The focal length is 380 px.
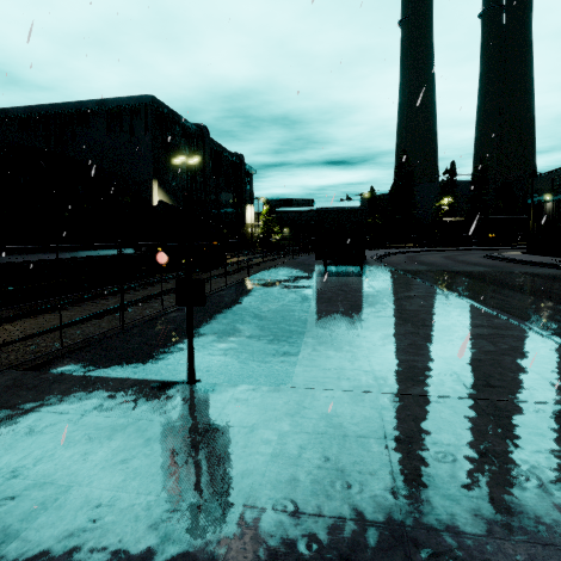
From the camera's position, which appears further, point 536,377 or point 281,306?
point 281,306

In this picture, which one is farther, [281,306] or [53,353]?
[281,306]

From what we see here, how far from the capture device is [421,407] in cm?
497

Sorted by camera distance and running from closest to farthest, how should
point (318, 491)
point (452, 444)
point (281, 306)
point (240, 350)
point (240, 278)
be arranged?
point (318, 491)
point (452, 444)
point (240, 350)
point (281, 306)
point (240, 278)

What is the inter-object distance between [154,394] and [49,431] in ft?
4.40

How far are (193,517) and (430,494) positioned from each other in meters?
1.96

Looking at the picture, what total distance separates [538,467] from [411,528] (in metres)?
1.63

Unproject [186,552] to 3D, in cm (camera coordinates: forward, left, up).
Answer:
(275, 66, -189)

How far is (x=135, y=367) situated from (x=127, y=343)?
1598 millimetres

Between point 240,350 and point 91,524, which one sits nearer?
point 91,524

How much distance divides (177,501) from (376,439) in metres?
2.12

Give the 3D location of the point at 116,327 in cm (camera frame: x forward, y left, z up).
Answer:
(934, 404, -114)

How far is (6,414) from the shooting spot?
15.8 feet

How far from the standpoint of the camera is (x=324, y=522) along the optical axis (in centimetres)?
303

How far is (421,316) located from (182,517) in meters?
8.58

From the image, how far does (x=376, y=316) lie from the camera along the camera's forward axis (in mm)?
10368

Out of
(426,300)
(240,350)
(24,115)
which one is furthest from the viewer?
(24,115)

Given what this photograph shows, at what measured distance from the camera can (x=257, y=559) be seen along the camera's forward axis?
2.69 meters

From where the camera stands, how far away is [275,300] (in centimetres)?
1539

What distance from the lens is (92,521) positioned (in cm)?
304

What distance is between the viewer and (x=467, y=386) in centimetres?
563

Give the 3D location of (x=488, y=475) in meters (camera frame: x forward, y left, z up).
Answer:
(3.60, -1.88, -1.76)

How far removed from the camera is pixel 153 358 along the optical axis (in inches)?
303
